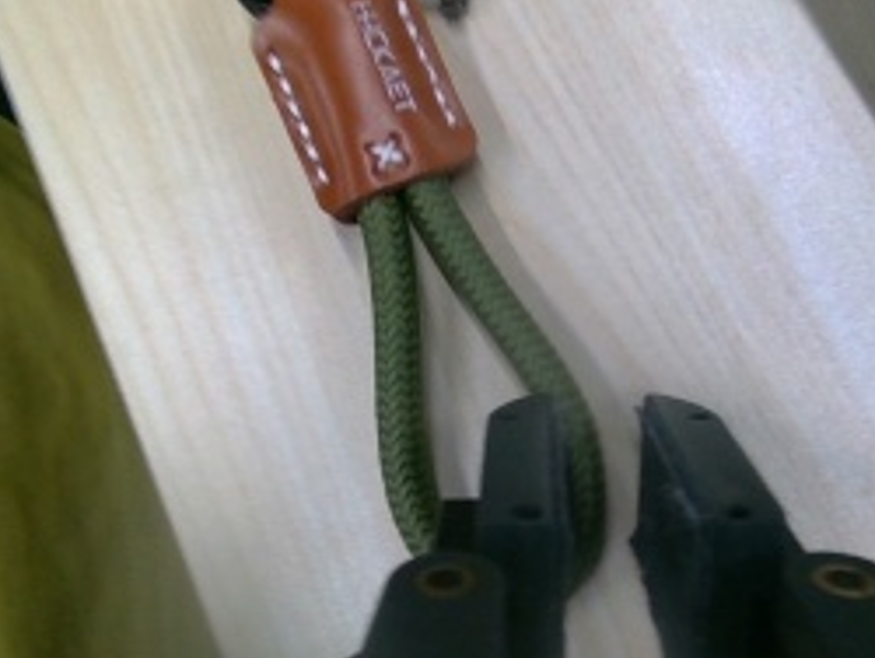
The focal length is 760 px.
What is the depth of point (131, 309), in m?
0.13
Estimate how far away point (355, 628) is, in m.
0.12
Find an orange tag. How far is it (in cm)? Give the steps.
Pixel: (376, 117)
Endpoints: (286, 119), (437, 53)
Span in the image = sqrt((437 - 286)^2 + (119 - 53)^2) = 165 px
True span ≈ 2.6 cm
Depth = focal length * true span / span in the image = 760 * 2.6 / 165 = 12.0 cm
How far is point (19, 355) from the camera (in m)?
0.18
